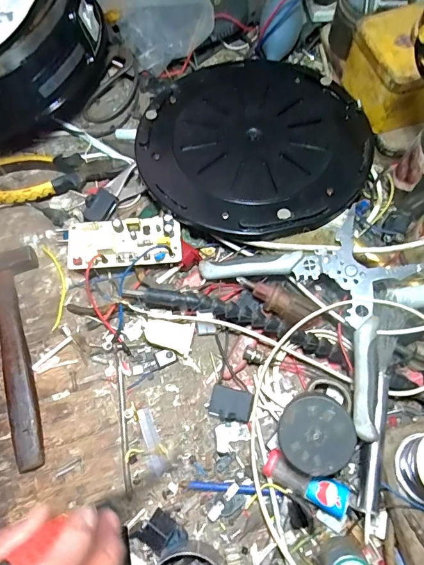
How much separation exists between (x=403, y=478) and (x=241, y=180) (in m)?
0.303

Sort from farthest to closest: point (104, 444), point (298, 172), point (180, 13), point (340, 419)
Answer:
point (180, 13), point (298, 172), point (104, 444), point (340, 419)

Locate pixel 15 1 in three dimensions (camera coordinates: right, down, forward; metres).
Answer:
(-0.204, -0.292, 0.408)

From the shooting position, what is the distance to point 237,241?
39.0cm

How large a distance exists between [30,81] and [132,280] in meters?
0.221

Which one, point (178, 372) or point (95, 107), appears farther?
point (95, 107)

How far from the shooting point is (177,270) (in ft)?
1.334

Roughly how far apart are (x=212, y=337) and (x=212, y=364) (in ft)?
0.087

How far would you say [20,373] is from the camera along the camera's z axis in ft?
1.210

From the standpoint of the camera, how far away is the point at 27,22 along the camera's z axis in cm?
35.4

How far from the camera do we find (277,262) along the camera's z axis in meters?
0.370

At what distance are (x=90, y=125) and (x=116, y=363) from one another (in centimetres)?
30.1

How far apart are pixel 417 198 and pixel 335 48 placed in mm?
220

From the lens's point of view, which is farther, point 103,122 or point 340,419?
point 103,122

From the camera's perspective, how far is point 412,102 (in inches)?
16.08

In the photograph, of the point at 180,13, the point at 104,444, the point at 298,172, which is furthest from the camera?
the point at 180,13

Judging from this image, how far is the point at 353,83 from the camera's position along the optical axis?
1.459 feet

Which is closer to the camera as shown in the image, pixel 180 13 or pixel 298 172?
pixel 298 172

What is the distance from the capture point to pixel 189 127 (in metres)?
0.436

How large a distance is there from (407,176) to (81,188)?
1.170 ft

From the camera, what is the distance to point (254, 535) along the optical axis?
329 millimetres

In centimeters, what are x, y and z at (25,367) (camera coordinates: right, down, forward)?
(-17.6, 8.0, 37.2)

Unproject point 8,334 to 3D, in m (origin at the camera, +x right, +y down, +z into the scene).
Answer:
(-0.198, 0.050, 0.381)
